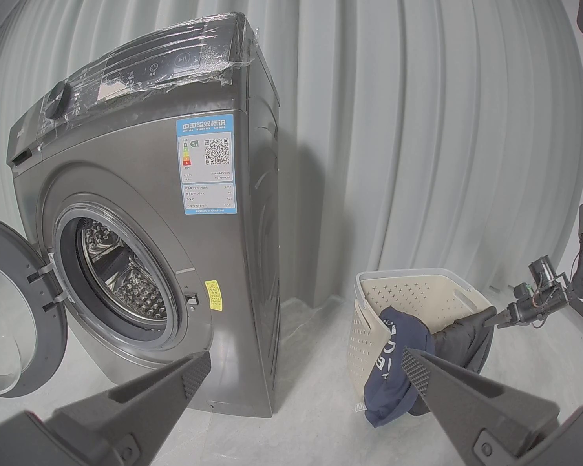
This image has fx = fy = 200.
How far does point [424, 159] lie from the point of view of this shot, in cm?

69.0

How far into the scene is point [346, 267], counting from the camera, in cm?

93.0

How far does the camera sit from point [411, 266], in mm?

842

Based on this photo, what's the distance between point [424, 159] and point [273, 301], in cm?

76.7

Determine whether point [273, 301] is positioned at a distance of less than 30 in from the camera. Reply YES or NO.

YES

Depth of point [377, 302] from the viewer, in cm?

62.4

